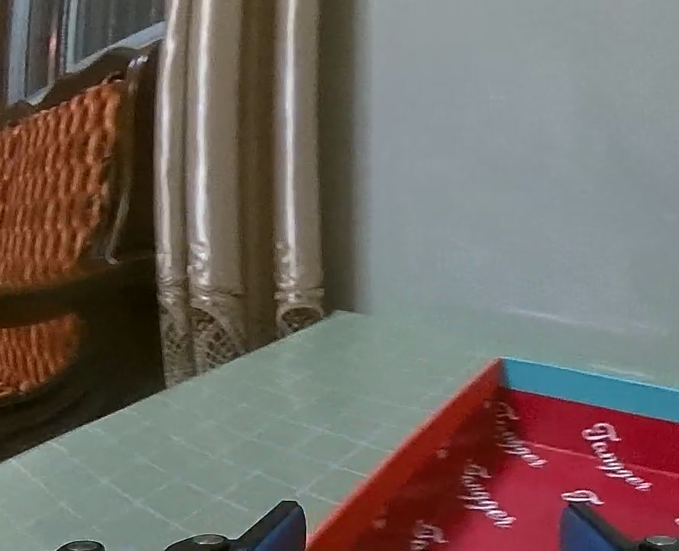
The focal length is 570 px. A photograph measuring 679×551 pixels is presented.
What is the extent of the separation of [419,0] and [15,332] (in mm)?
834

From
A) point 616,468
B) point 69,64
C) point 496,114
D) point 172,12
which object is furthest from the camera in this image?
point 69,64

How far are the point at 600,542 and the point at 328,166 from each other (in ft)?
2.225

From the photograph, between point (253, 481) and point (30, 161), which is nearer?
point (253, 481)

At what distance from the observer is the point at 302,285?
0.700m

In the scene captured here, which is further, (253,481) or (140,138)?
(140,138)

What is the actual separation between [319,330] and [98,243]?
15.11 inches

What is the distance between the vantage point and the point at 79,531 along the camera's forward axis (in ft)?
0.880

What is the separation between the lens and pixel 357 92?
69.9 centimetres

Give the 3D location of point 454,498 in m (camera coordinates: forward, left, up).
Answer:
(0.290, -0.061, -0.121)

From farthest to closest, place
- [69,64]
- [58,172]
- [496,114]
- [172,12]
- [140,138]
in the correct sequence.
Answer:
[69,64]
[58,172]
[140,138]
[172,12]
[496,114]

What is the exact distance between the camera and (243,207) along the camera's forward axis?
686mm

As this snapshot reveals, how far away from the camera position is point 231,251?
67.7cm

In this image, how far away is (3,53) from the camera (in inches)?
60.98

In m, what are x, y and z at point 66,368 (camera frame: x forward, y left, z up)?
(0.739, 0.390, -0.114)

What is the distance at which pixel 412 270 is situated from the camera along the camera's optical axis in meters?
0.686

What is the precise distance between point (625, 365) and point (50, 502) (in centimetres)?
50.5

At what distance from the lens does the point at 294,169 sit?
2.210 feet

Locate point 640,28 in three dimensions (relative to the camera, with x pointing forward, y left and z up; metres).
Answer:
(0.482, -0.286, 0.264)

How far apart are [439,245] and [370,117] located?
0.185 meters

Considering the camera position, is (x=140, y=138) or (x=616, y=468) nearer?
(x=616, y=468)

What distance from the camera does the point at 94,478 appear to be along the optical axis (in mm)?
323

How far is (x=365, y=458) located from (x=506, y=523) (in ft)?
0.347
